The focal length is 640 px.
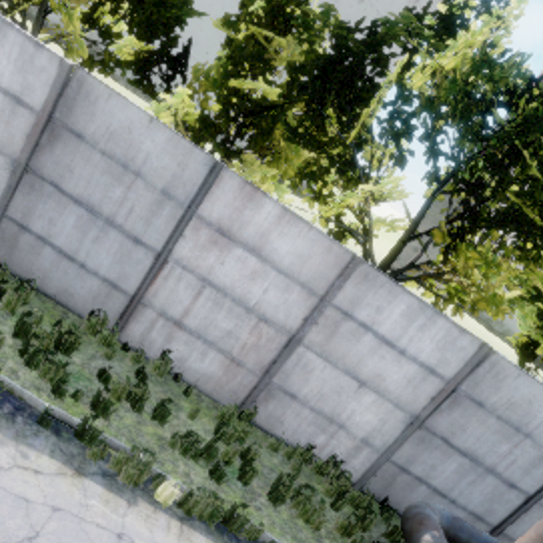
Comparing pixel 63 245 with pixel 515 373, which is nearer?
pixel 63 245

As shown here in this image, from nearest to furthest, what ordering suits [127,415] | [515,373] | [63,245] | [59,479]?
[59,479]
[127,415]
[63,245]
[515,373]

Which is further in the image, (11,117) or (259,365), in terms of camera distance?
(259,365)

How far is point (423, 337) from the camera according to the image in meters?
12.3

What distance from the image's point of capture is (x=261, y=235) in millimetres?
11761

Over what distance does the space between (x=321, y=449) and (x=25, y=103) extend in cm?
835

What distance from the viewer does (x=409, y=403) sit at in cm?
1260

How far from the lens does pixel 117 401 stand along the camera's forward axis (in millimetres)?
9882

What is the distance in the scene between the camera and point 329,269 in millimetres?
11960

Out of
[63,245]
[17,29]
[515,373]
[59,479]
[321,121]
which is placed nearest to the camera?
[59,479]

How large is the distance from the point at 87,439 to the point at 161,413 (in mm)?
2016

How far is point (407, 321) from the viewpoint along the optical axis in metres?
12.2

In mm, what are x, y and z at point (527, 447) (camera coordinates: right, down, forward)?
(4814, 3472, 12798)

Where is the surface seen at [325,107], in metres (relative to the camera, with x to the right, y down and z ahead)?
(0.95, -3.16, 14.42)

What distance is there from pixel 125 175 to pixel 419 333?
5991mm

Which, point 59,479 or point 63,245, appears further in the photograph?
point 63,245

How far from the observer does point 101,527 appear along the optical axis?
692 cm

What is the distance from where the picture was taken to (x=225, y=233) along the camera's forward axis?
11719 millimetres

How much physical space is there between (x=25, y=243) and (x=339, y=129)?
7228 mm

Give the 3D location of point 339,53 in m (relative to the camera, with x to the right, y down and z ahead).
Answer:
(1.06, -3.70, 12.83)

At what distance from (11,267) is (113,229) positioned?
2.10 metres

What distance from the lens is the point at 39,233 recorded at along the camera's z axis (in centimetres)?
1152

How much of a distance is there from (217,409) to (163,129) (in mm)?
5116
